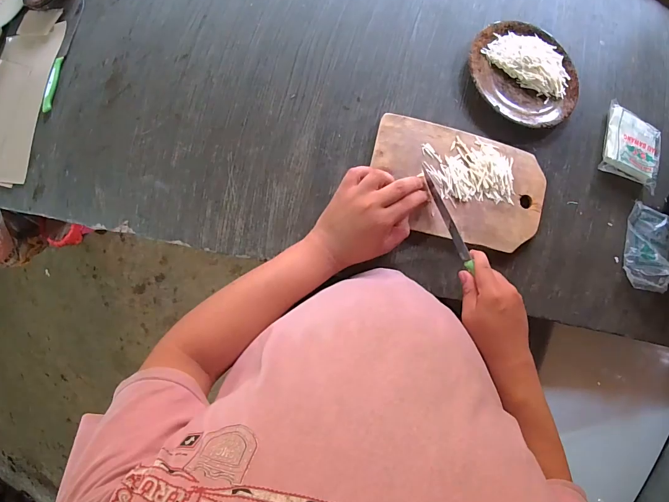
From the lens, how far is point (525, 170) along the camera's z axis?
0.520 metres

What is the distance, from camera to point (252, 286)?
0.464m

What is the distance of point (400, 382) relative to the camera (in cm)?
30.5

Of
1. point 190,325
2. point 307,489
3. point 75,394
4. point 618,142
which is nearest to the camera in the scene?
point 307,489

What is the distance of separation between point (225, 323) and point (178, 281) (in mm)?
1333

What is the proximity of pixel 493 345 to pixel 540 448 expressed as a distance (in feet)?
0.516

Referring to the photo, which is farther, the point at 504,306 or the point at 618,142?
the point at 618,142

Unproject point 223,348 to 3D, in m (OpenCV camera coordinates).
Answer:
(-0.134, 0.112, 0.429)

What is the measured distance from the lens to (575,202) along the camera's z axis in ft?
1.758

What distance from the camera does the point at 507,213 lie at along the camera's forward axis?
1.742ft

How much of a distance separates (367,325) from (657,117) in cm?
69.8

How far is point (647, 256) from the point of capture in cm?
50.6

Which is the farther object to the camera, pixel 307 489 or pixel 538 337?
pixel 538 337

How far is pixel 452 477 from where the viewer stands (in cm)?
22.1

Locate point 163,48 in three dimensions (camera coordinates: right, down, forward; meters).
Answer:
(-0.309, -0.360, 0.550)

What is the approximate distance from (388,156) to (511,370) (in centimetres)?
33.4

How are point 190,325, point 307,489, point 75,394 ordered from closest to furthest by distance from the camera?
1. point 307,489
2. point 190,325
3. point 75,394

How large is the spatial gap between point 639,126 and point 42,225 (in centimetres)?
218.8

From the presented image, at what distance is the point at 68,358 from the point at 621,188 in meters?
2.540

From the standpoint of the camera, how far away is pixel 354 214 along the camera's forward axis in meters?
0.486

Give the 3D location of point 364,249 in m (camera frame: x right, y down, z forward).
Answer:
(0.039, -0.002, 0.503)

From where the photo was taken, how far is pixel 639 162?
1.586 ft

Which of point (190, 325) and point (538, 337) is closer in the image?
point (190, 325)
